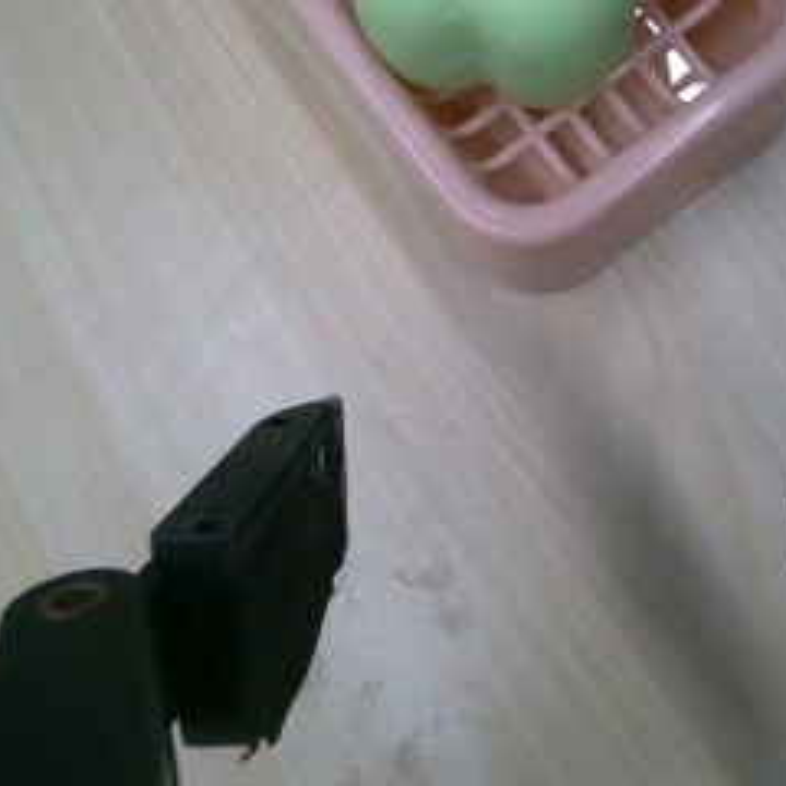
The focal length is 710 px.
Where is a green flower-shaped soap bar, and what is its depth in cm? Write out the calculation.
Pixel: (542, 47)
Edges: (381, 54), (623, 54)
Span in the image = 623 − 381 = 242 px
Physical span ≈ 4.4 cm
Distance from the camera = focal length × physical span ÷ span in the image = 710 × 4.4 ÷ 242 = 12.9 cm
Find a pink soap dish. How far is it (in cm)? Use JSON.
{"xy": [646, 162], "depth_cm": 12.8}
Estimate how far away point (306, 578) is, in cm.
8.0
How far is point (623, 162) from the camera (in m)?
0.128
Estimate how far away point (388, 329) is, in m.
0.166
